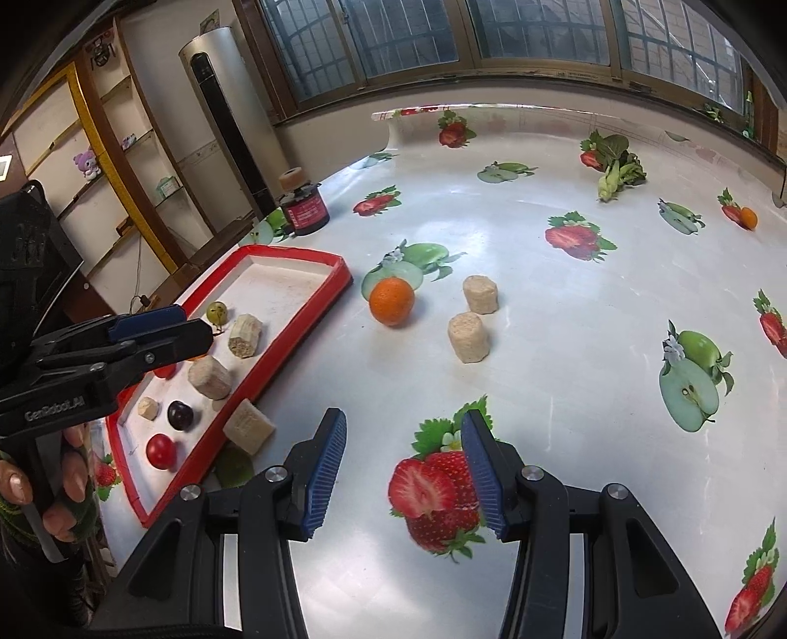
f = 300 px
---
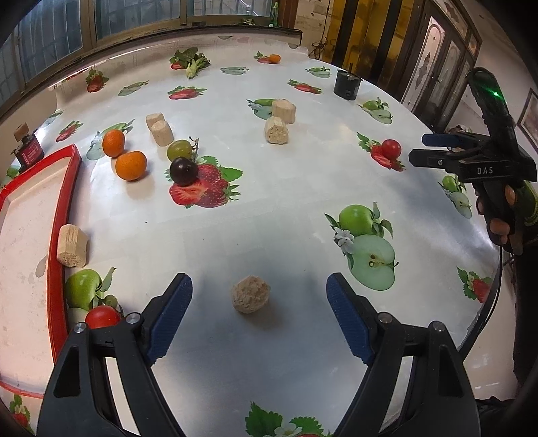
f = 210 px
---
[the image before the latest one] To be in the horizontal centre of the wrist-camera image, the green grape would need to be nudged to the right.
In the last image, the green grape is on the left.
